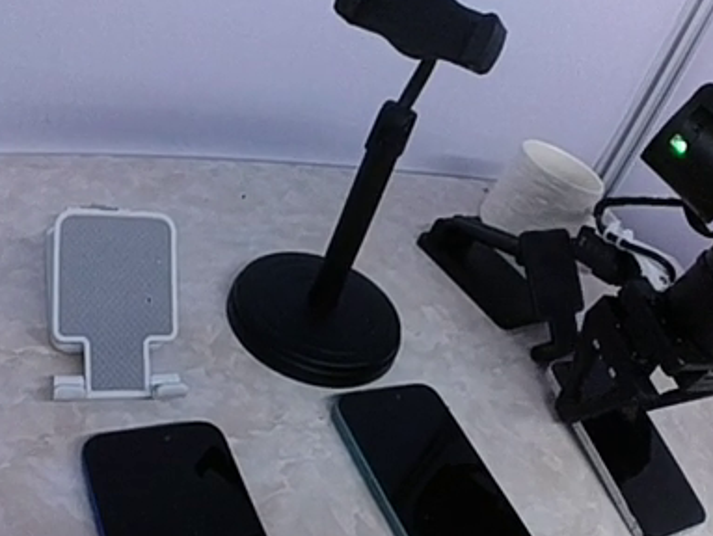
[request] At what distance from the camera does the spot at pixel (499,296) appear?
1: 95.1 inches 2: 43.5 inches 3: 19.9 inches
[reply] 3
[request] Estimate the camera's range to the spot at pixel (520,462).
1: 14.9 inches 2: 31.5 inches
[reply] 1
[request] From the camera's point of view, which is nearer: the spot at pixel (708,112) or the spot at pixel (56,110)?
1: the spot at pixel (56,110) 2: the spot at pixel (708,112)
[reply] 2
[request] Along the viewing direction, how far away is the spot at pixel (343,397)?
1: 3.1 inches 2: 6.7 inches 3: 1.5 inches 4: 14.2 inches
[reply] 4
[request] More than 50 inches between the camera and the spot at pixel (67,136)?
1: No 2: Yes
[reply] 1
